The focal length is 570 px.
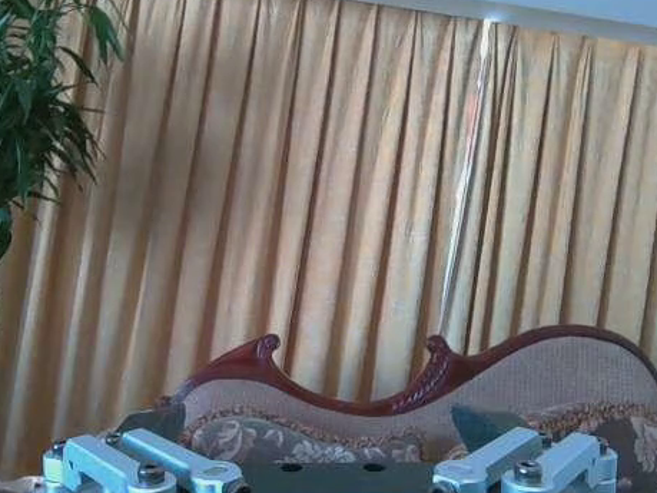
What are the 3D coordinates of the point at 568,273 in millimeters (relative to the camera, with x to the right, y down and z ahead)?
(1060, 122, 2557)

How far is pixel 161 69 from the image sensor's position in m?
2.464

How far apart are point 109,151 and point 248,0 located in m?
0.897

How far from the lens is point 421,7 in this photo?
2554 mm

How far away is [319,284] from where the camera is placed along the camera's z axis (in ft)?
7.964

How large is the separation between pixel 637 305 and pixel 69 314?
2.476 metres

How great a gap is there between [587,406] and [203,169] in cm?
171.6

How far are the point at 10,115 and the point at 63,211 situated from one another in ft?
2.522

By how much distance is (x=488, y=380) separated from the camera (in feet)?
6.223

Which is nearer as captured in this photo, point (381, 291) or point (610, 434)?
point (610, 434)

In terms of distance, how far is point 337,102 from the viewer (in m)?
2.512

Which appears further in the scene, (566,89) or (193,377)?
(566,89)

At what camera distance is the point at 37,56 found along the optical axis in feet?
5.979

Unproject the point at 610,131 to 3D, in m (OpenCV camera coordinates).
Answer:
(1.254, -0.509, 2.628)

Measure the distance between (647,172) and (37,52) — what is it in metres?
2.515

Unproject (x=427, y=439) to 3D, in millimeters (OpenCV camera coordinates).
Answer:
(310, 609, 1761)

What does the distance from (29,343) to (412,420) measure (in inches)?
64.16

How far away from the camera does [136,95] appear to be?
96.29 inches

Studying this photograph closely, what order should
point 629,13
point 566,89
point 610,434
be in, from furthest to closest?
point 566,89 → point 629,13 → point 610,434

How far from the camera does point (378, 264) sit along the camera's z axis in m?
2.458

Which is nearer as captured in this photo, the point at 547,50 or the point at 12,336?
the point at 12,336

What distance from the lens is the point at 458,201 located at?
250.3cm

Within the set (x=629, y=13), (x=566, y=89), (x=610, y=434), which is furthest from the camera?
(x=566, y=89)
